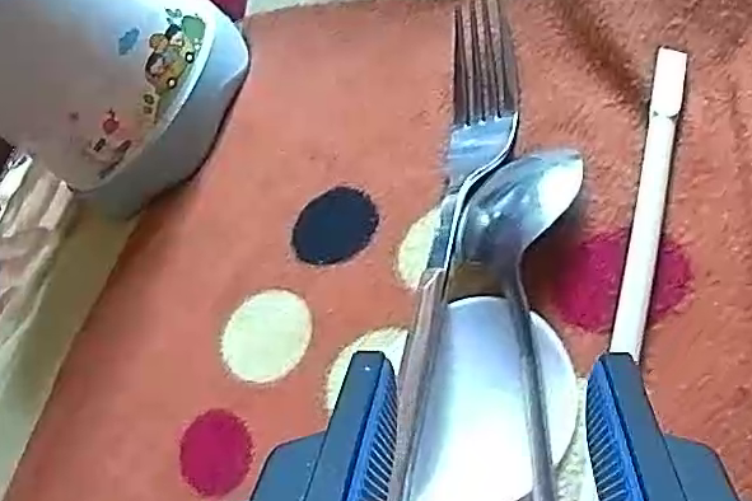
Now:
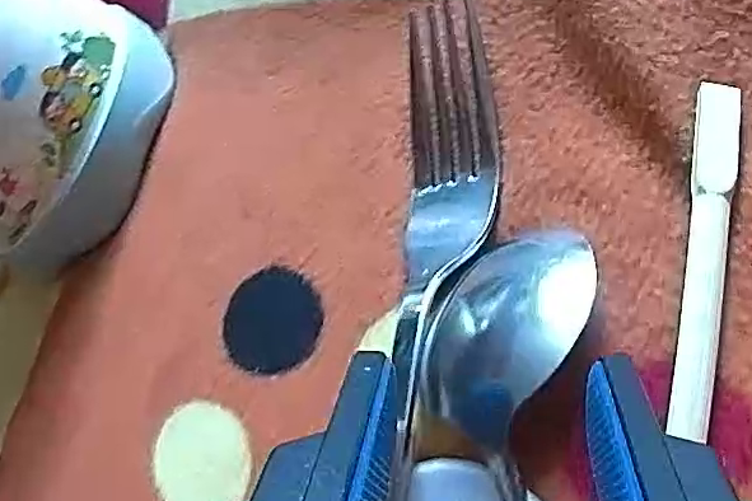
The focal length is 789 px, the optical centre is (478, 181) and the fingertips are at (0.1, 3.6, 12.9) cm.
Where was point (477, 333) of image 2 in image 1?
[492, 220]
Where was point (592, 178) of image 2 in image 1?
[582, 116]
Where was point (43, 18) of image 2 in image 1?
out of view
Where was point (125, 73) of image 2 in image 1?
[213, 47]
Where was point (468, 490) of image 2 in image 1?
[488, 316]
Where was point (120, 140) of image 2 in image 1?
[205, 100]
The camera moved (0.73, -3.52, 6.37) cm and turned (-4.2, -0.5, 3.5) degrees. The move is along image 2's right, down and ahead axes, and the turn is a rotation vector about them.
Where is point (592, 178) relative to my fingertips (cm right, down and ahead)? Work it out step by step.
Same point in image 1: (582, 116)
Lens distortion: small
Corrected for the turn = (582, 116) rotated by (4.2, 0.5, -3.5) degrees = (584, 51)
Shift in y = 51 − 178 = -127 px
Pixels from centre = 51 − 181 = -130 px
Depth = (focal length × move down − pixels from centre × move ahead) ÷ shift = (789 × (-3.52) − (-130) × 6.37) ÷ (-127) = (-2777.28 − (-828.1)) ÷ (-127) = -1949.18 ÷ (-127) = 15.3 cm
Right of the camera = (x − centre x) × depth ÷ focal length = (592 − 478) × 15.3 ÷ 789 = 2.2 cm
Down from the camera = (y − centre y) × depth ÷ focal length = (178 − 181) × 15.3 ÷ 789 = -0.1 cm
From the fingertips = (right, down, depth) − fingertips = (2.2, -0.1, 15.3) − (0.1, 3.6, 12.9) = (2.1, -3.7, 2.4) cm
Would the fingertips close on that exact spot? no
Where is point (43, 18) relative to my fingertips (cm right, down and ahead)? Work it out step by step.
Same point in image 1: out of view, so can't triangulate
Depth ≈ 22.6 cm
Right of the camera ≈ -14.2 cm
Down from the camera ≈ -5.4 cm
From the fingertips = (right, down, depth) − fingertips = (-14.2, -5.4, 22.6) − (0.1, 3.6, 12.9) = (-14.3, -9.0, 9.7) cm
Would the fingertips close on that exact spot? no
